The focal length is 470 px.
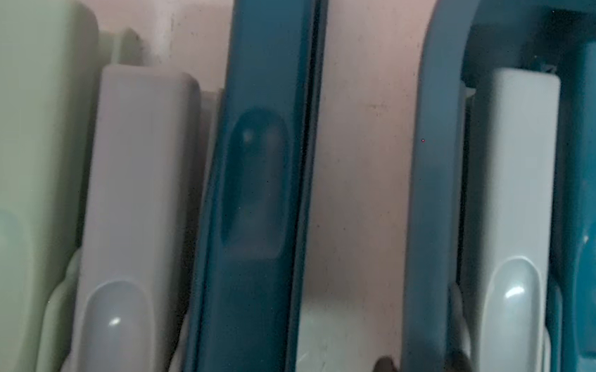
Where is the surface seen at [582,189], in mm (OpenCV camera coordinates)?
(83, 2, 125)

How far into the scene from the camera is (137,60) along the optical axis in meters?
0.151

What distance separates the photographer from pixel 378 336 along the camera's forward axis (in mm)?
158

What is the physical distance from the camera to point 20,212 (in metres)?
0.122

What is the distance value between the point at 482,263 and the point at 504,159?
28mm

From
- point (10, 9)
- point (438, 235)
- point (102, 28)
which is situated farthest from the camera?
point (102, 28)

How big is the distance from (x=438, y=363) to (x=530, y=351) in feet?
0.185

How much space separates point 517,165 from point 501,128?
0.035 feet

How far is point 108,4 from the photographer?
6.06 inches

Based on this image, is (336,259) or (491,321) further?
(336,259)

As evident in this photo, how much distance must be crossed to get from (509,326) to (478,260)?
18 millimetres

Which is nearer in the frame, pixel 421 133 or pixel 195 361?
pixel 421 133

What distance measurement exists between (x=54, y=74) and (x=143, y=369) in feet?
0.218

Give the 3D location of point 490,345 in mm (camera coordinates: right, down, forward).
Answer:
(53, 41, 127)

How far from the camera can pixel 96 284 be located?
0.123 metres

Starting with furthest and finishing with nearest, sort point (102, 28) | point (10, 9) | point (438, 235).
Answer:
point (102, 28) > point (10, 9) > point (438, 235)

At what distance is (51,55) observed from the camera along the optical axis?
12.0cm

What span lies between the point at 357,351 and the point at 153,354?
6.3cm

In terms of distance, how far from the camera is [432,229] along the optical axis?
9.0 centimetres

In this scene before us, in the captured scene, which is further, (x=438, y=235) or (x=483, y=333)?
(x=483, y=333)

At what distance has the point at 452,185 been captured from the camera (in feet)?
0.293

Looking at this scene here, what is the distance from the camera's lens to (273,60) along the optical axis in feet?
0.399

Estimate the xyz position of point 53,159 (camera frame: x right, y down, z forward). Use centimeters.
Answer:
(-5.3, -0.7, 12.2)
